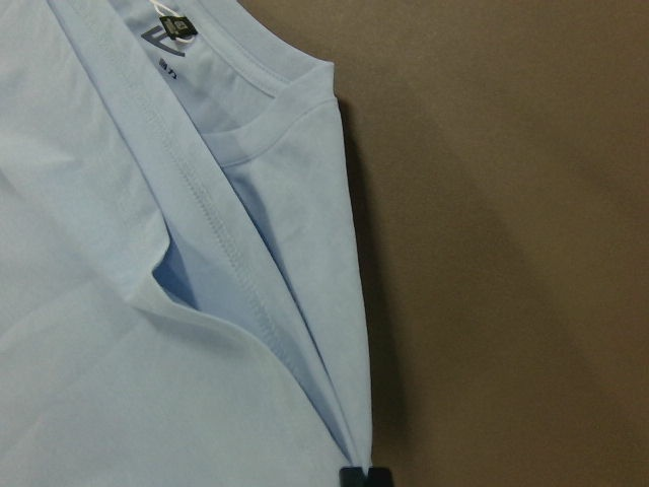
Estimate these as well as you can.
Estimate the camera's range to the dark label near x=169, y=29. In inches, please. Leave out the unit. 9.9
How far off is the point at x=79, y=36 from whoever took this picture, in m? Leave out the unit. 0.270
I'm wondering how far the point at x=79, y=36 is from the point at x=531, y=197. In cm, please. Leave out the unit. 26.0
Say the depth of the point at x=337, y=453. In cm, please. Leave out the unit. 18.1
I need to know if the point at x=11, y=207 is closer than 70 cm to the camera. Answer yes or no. yes
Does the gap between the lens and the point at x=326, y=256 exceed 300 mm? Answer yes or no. no
